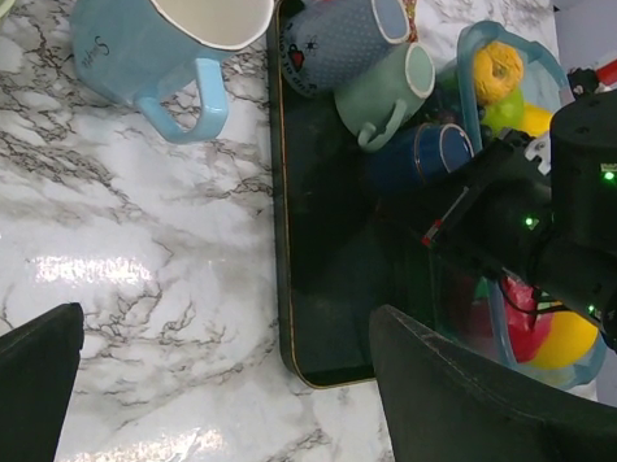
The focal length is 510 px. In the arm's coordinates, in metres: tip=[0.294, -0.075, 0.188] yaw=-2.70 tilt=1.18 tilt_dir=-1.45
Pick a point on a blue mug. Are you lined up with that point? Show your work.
Blue mug: pixel (148, 47)
Where the gripper would land if lowered vertically: (49, 333)
Error right in the image: about 0.010 m
Error up in the image: about 0.134 m
Image right, in the arm's axes = (cos(yaw), sin(yaw)) = (cos(-2.70), sin(-2.70)) = (-0.904, -0.427)
Image up, in the arm's axes = (-sin(yaw), cos(yaw)) = (0.427, -0.904)
Move = error right * image right + error up * image up = 0.010 * (-0.904, -0.427) + 0.134 * (0.427, -0.904) = (0.048, -0.125) m
Goal = tip + move = (0.294, -0.075) + (0.048, -0.125) = (0.342, -0.200) m
Length of the move = sqrt(0.048^2 + (-0.125)^2) = 0.134 m
Lined up (within 0.02 m)? 0.134 >= 0.02, so no
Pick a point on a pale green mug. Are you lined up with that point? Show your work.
Pale green mug: pixel (386, 96)
Where the gripper would land if lowered vertically: (49, 333)
Error right in the image: about 0.247 m
Error up in the image: about 0.200 m
Image right, in the arm's axes = (cos(yaw), sin(yaw)) = (cos(-2.70), sin(-2.70)) = (-0.904, -0.427)
Image up, in the arm's axes = (-sin(yaw), cos(yaw)) = (0.427, -0.904)
Move = error right * image right + error up * image up = 0.247 * (-0.904, -0.427) + 0.200 * (0.427, -0.904) = (-0.138, -0.286) m
Goal = tip + move = (0.294, -0.075) + (-0.138, -0.286) = (0.156, -0.361) m
Length of the move = sqrt((-0.138)^2 + (-0.286)^2) = 0.318 m
Lined up (within 0.02 m)? 0.318 >= 0.02, so no
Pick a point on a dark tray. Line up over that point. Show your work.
Dark tray: pixel (344, 265)
Where the gripper would land if lowered vertically: (49, 333)
Error right in the image: about 0.241 m
Error up in the image: about 0.062 m
Image right, in the arm's axes = (cos(yaw), sin(yaw)) = (cos(-2.70), sin(-2.70)) = (-0.904, -0.427)
Image up, in the arm's axes = (-sin(yaw), cos(yaw)) = (0.427, -0.904)
Move = error right * image right + error up * image up = 0.241 * (-0.904, -0.427) + 0.062 * (0.427, -0.904) = (-0.191, -0.159) m
Goal = tip + move = (0.294, -0.075) + (-0.191, -0.159) = (0.103, -0.234) m
Length of the move = sqrt((-0.191)^2 + (-0.159)^2) = 0.249 m
Already lined up (within 0.02 m)? 0.249 >= 0.02, so no
